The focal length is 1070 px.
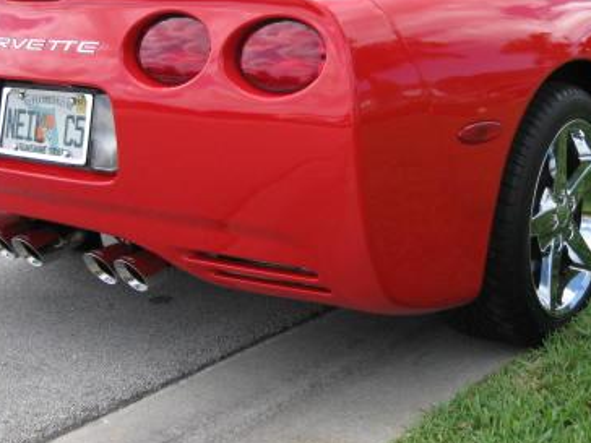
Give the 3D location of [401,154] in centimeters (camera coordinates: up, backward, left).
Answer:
(15, -239, -24)

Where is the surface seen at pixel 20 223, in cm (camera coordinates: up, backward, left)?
(0, -320, 81)

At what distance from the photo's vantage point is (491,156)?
2640 mm

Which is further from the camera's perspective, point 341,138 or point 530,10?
point 530,10

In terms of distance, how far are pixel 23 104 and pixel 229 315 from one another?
1013 millimetres

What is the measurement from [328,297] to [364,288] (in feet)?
0.34

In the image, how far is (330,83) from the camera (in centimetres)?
230

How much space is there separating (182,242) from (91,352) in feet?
2.50

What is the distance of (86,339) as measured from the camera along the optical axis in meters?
3.31

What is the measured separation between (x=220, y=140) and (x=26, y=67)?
2.18 ft

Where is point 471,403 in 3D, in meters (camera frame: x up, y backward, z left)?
(-0.43, -2.54, -0.42)

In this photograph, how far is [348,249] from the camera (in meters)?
2.40

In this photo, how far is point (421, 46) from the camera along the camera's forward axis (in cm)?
242

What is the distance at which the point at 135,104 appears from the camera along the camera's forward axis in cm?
256

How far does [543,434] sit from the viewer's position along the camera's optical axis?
233 centimetres

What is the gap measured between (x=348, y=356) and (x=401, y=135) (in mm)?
958

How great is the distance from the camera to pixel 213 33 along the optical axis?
8.11 feet

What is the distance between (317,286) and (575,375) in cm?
69

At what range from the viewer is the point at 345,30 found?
2296 millimetres

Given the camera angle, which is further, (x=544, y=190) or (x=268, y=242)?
(x=544, y=190)

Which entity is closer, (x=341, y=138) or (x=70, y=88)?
(x=341, y=138)
